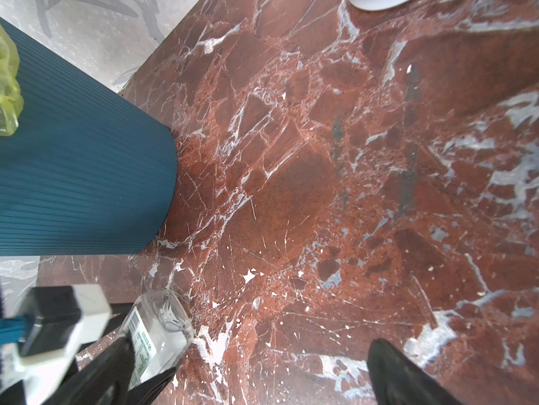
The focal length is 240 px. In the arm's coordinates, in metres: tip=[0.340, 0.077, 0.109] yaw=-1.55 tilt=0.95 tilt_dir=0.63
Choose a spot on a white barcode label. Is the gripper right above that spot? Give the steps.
White barcode label: pixel (145, 349)
Spot straight below the gripper: (332, 319)
Gap right in the image ≈ -0.172 m
Gap up in the image ≈ -0.034 m
Image right, in the arm's axes = (cos(yaw), sin(yaw)) = (cos(-1.55), sin(-1.55)) = (0.021, -1.000)
Image up, in the arm's axes = (-sin(yaw), cos(yaw)) = (1.000, 0.021)
Move = gap right * image right + gap up * image up = -0.172 * (0.021, -1.000) + (-0.034) * (1.000, 0.021) = (-0.038, 0.171) m
Goal = tip + move = (0.340, 0.077) + (-0.038, 0.171) = (0.302, 0.248) m
Distance to move = sqrt((-0.038)^2 + 0.171^2) = 0.175 m
Lined up (within 0.02 m)? 0.175 >= 0.02, so no
